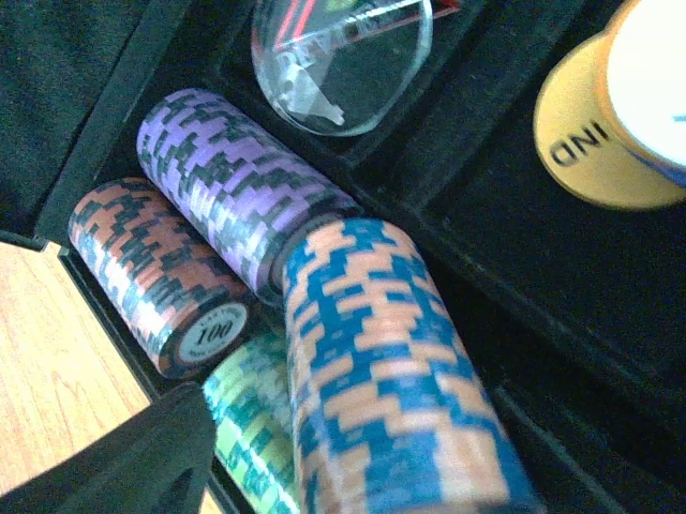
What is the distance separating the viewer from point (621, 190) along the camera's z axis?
0.102 m

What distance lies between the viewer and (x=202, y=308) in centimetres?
12.4

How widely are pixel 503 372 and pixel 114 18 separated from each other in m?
0.180

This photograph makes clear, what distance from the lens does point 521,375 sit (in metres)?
0.112

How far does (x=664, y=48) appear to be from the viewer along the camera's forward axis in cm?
8.8

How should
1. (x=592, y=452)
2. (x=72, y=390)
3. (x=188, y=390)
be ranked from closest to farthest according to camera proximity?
(x=592, y=452), (x=188, y=390), (x=72, y=390)

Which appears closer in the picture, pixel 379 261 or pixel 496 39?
pixel 379 261

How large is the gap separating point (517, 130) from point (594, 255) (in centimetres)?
4.0

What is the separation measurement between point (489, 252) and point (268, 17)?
110 mm

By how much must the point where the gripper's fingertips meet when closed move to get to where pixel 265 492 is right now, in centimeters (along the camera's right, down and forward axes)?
(-2.0, 2.3, 0.6)

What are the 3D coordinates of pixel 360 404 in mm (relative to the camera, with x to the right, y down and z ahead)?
(3, 25, 71)

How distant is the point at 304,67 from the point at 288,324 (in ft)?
0.309

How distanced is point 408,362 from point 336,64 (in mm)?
106

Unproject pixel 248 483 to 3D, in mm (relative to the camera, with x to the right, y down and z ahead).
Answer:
(-24, 57, 104)

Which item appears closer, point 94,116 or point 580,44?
point 580,44

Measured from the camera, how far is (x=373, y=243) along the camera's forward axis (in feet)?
0.328

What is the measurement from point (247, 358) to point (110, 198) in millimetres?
81

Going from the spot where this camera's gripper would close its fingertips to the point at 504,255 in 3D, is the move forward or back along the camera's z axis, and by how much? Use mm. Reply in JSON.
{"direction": "forward", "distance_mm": 22}

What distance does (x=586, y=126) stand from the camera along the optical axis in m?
0.106

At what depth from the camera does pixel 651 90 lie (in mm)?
88

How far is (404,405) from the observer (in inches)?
2.71

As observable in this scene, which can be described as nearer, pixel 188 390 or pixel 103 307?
pixel 188 390

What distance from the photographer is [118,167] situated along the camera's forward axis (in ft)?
0.519

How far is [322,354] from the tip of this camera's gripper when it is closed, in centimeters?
2.1

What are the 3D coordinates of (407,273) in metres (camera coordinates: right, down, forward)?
(0.015, 0.004, 0.095)

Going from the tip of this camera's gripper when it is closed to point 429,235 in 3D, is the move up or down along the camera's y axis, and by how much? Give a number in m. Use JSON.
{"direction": "up", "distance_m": 0.039}

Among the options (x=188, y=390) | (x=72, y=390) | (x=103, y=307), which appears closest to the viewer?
(x=188, y=390)
